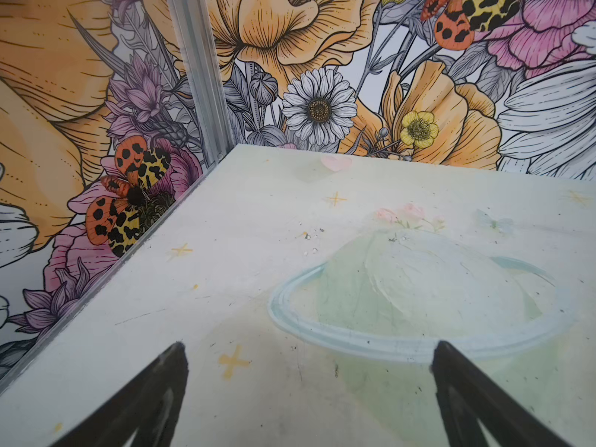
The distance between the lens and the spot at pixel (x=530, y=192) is 32.6cm.
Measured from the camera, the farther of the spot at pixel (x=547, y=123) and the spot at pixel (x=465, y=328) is the spot at pixel (x=547, y=123).
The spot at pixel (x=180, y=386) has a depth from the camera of 9.4cm.
